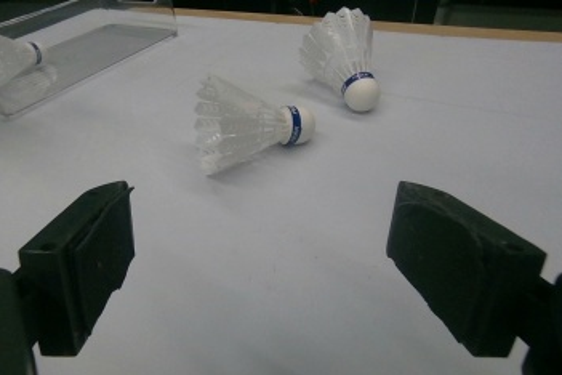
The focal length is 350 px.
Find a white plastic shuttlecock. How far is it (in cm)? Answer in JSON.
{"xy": [338, 39], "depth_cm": 27.0}
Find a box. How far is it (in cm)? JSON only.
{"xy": [8, 52], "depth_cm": 30.6}
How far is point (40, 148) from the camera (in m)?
0.282
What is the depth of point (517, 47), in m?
0.328
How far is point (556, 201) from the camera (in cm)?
18.4
